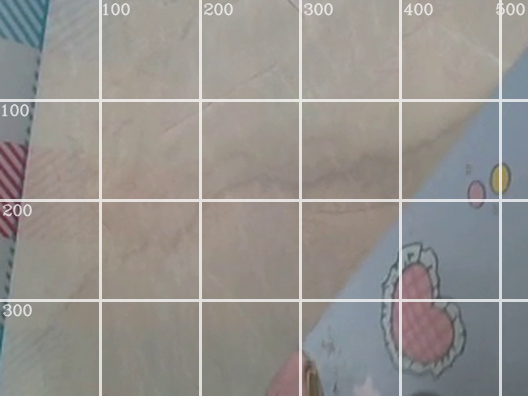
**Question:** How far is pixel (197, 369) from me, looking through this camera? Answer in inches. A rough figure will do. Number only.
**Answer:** 12

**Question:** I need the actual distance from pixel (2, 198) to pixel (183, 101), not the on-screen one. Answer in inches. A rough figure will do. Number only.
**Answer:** 14

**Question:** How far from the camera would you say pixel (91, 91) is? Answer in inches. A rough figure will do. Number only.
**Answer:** 18

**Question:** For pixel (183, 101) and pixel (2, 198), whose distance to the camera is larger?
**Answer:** pixel (2, 198)

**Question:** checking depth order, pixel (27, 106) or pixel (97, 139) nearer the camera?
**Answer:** pixel (97, 139)

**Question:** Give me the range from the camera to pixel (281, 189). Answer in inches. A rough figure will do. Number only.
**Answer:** 10

